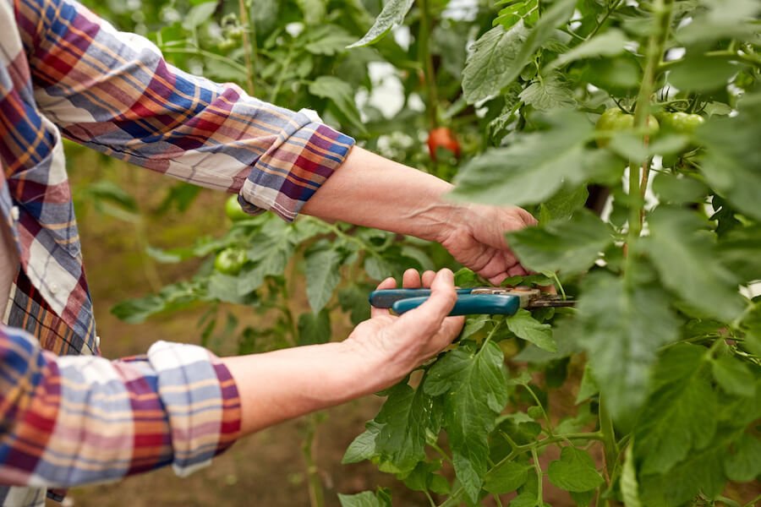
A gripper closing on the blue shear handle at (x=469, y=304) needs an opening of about 2.0 centimetres.
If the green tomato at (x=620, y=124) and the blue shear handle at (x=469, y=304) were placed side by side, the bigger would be the blue shear handle.
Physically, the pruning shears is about 20.6 centimetres in length.
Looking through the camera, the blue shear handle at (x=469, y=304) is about 99.4 centimetres away.
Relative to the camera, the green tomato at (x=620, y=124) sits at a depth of 89.8 centimetres.
